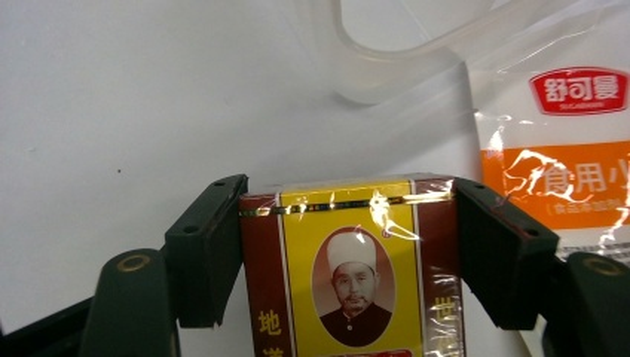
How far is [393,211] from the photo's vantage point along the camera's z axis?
0.083 m

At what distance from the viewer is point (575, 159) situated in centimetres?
14.3

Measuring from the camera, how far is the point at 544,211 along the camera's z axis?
5.50 inches

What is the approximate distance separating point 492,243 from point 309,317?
1.91 inches

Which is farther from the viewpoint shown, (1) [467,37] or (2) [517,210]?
(1) [467,37]

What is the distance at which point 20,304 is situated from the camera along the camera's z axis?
136mm

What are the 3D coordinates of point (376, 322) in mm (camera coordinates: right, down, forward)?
(16, 37, 84)

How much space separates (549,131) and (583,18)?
0.071m

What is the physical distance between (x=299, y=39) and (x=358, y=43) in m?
0.030

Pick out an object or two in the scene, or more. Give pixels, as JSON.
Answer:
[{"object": "clear plastic container", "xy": [387, 67]}]

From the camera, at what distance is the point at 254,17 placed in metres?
0.167

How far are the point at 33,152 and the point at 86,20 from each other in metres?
0.073

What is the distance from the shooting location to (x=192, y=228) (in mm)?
70

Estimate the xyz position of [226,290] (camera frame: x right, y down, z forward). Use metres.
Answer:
(-0.021, 0.027, 0.076)

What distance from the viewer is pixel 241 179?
0.319 ft

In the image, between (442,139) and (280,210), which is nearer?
(280,210)

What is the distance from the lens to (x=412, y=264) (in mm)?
84
